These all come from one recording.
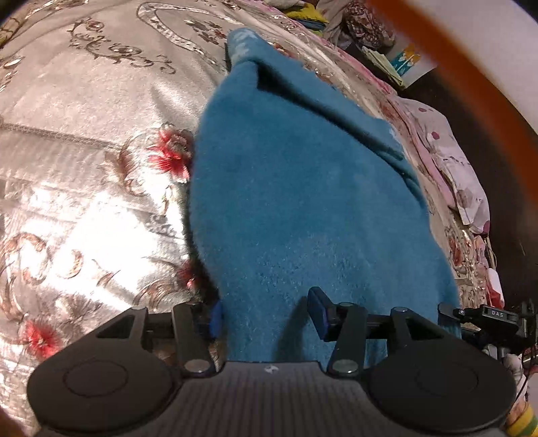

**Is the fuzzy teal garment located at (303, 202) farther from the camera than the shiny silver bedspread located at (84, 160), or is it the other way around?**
the fuzzy teal garment

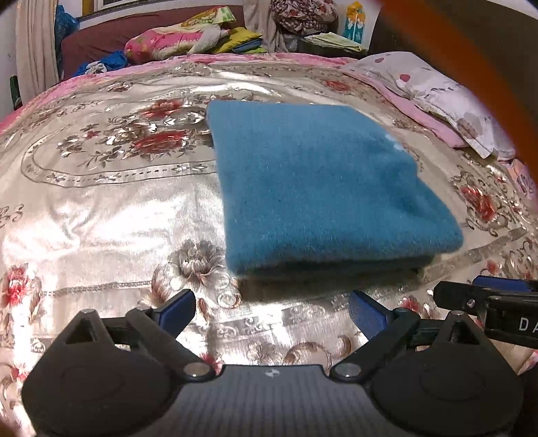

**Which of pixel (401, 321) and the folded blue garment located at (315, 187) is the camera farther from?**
the folded blue garment located at (315, 187)

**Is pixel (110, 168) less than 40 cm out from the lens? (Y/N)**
Y

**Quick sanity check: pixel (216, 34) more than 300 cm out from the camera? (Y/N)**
N

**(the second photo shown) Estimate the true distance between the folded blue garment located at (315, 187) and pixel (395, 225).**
7 cm

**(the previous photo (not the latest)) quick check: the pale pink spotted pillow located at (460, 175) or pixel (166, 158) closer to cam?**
pixel (166, 158)

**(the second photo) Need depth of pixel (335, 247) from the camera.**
18 cm

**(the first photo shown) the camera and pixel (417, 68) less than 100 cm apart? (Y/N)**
N

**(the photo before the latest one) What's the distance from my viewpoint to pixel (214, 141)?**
18 cm

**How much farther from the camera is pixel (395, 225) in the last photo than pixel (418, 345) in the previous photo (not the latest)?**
13 cm

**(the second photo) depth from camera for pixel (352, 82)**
78 cm

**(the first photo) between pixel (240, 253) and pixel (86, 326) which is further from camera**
pixel (240, 253)

